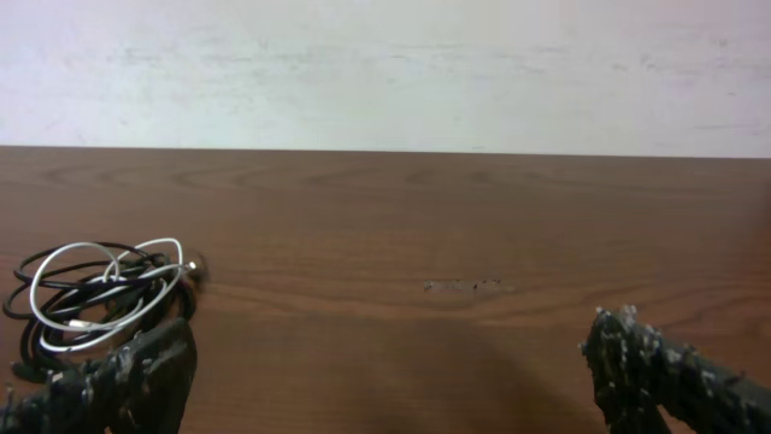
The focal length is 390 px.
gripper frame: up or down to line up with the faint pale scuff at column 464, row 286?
down
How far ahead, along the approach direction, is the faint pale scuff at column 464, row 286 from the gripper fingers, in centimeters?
22.1 cm
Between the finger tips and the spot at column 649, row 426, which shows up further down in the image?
the spot at column 649, row 426
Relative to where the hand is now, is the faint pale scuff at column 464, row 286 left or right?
right
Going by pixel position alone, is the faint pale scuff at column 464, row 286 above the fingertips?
yes
